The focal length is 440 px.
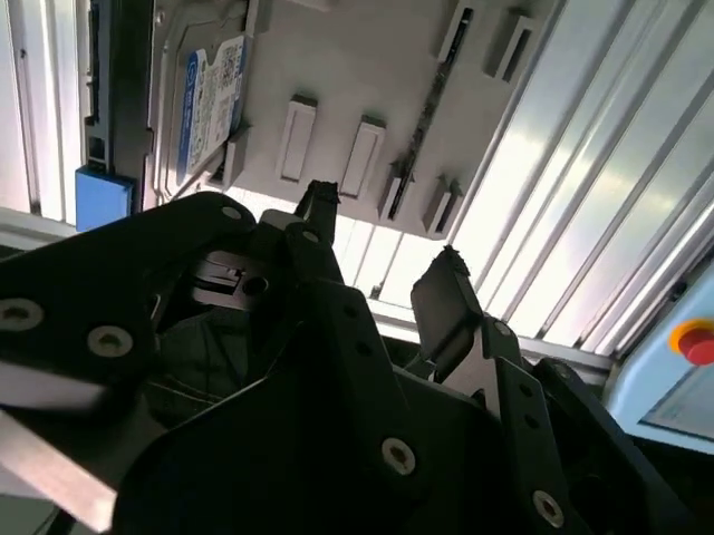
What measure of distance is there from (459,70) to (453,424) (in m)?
0.250

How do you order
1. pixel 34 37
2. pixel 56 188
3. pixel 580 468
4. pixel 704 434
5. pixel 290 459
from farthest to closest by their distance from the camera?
pixel 704 434
pixel 56 188
pixel 34 37
pixel 580 468
pixel 290 459

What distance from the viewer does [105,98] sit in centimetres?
14.9

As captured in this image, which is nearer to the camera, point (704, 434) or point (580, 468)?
point (580, 468)

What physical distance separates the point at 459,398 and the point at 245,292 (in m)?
0.054

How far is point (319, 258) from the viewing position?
10.7 cm

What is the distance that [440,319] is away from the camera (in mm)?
136

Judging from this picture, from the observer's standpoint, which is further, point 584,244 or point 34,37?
point 584,244

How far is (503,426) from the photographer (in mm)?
81

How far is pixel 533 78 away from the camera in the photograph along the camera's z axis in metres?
0.288

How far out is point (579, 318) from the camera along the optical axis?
39.1 centimetres

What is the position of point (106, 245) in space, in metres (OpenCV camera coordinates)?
(-0.044, -0.003, 0.078)

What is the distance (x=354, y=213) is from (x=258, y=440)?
0.898ft

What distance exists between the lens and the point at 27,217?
346 mm

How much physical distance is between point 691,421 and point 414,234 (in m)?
0.330

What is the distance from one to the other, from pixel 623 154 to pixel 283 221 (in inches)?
11.56

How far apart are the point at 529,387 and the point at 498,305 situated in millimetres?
304

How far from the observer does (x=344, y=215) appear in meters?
0.334

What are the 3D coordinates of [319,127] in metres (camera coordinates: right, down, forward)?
(-0.024, -0.093, 0.297)

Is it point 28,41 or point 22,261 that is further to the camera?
point 28,41

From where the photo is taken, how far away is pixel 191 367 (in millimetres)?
1448

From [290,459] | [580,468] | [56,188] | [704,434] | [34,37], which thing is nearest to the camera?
[290,459]

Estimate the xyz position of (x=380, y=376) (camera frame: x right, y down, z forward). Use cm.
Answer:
(0.4, 1.9, 7.6)
